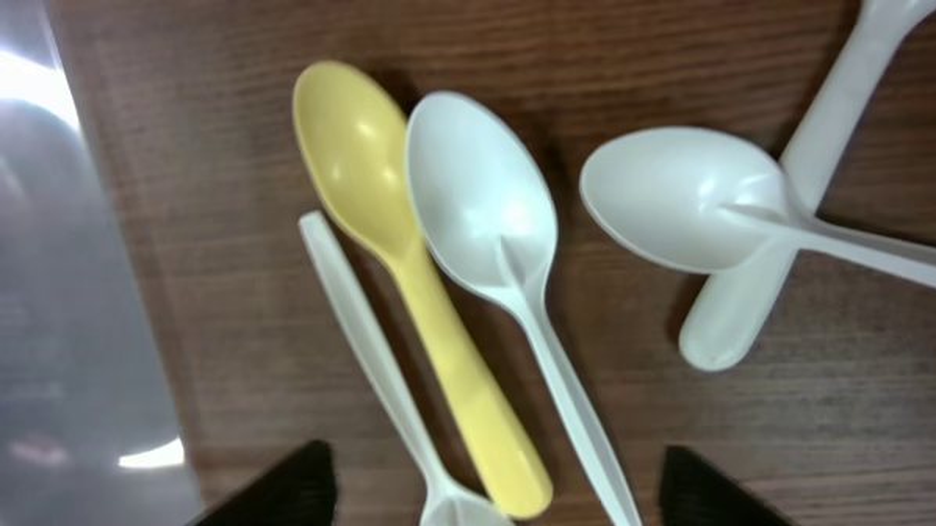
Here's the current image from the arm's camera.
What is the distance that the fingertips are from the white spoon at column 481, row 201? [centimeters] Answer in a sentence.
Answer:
The distance separating the white spoon at column 481, row 201 from the fingertips is 7.5 centimeters.
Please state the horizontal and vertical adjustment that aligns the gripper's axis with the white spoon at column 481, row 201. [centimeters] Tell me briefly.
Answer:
It's 0.4 centimeters left and 3.2 centimeters up.
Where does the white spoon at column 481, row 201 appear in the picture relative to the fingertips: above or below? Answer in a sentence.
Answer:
The white spoon at column 481, row 201 appears above the fingertips in the picture.
